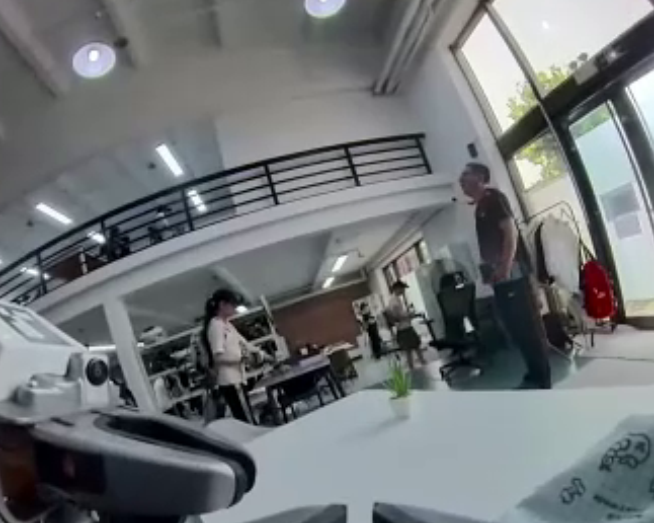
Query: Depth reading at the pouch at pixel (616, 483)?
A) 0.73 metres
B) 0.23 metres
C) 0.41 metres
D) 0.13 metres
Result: D)
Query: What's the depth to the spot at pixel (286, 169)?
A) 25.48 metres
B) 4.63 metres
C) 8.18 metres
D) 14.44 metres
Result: B)
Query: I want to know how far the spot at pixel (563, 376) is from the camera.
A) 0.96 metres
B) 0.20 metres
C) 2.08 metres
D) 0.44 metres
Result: C)
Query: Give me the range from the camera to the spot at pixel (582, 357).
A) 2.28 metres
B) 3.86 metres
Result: A)
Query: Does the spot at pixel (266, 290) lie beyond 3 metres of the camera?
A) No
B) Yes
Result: B)
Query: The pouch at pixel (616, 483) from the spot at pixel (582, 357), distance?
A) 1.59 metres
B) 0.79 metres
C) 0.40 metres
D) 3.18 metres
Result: D)
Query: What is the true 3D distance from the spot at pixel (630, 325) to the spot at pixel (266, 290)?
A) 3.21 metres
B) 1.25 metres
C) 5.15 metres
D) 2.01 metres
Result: C)
